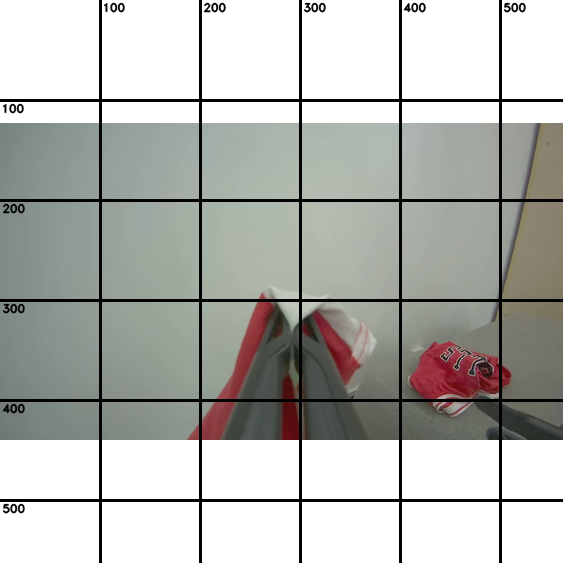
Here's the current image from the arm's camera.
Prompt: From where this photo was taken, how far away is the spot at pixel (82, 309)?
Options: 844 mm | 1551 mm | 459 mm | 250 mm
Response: 459 mm

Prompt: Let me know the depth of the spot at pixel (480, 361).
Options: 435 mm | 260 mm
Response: 435 mm

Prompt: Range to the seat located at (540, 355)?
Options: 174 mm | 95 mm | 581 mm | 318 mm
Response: 581 mm

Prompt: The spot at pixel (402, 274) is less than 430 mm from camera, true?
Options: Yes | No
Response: No

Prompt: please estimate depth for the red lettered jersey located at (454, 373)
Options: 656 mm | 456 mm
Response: 456 mm

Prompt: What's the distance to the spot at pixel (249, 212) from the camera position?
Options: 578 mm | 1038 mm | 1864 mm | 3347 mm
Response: 578 mm

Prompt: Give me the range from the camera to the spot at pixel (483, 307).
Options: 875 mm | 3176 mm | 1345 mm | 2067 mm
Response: 1345 mm

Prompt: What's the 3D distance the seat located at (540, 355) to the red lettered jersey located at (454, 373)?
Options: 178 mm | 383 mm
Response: 383 mm

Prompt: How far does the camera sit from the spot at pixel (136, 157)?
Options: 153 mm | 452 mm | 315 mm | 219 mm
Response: 452 mm

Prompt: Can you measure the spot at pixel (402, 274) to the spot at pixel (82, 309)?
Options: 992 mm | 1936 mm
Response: 992 mm

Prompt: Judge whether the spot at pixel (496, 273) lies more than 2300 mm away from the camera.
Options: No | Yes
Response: No

